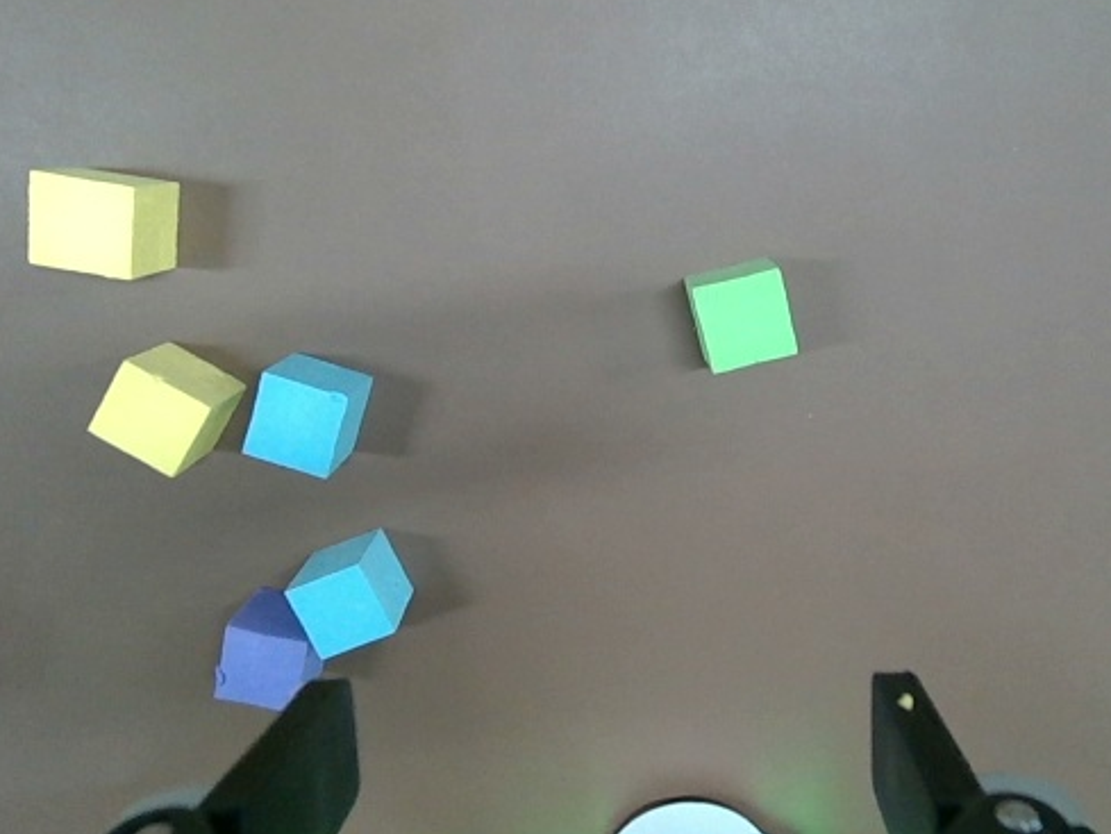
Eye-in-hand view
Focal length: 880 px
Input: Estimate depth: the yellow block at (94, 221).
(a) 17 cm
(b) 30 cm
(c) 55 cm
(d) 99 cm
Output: (c) 55 cm
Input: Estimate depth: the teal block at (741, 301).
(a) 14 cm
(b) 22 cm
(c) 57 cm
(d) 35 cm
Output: (c) 57 cm
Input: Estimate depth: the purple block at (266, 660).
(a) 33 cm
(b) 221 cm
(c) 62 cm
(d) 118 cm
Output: (c) 62 cm
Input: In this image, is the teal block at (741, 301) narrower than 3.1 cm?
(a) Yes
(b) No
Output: (b) No
